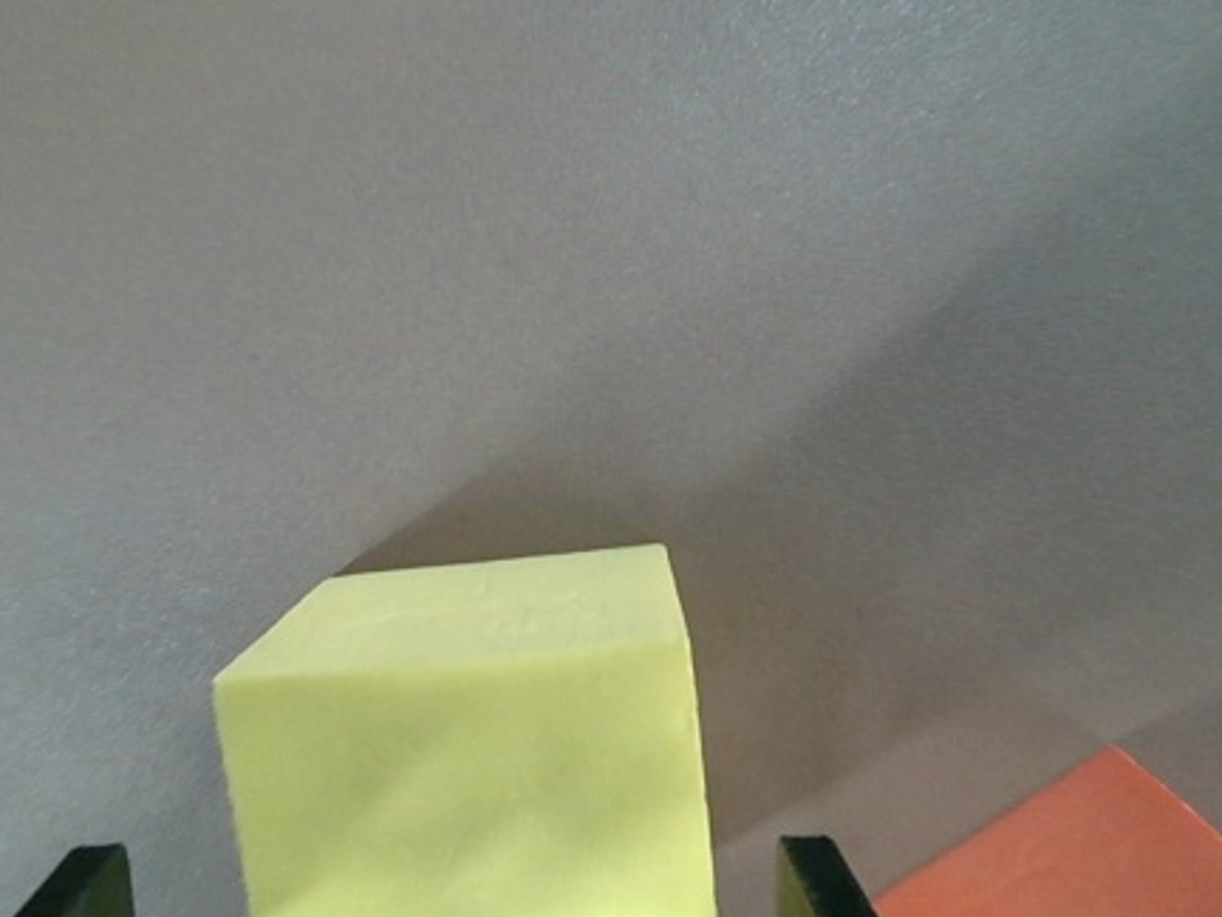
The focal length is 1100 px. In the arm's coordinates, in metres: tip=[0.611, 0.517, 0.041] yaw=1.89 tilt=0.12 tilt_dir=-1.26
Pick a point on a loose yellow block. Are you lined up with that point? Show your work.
Loose yellow block: pixel (479, 813)
Spot straight below the gripper: (455, 861)
Gap right in the picture ≈ 0.007 m
Gap up in the picture ≈ 0.018 m
Picture right, in the arm's axes = (cos(yaw), sin(yaw)) = (cos(1.89), sin(1.89)) = (-0.314, 0.949)
Picture up, in the arm's axes = (-sin(yaw), cos(yaw)) = (-0.949, -0.314)
Move = gap right · picture right + gap up · picture up = 0.007 · (-0.314, 0.949) + 0.018 · (-0.949, -0.314) = (-0.019, 0.001) m
Goal = tip + move = (0.611, 0.517) + (-0.019, 0.001) = (0.592, 0.518) m
Length of the move = √((-0.019)² + 0.001²) = 0.019 m
Lined up (within 0.02 m)? 0.019 < 0.02, so yes
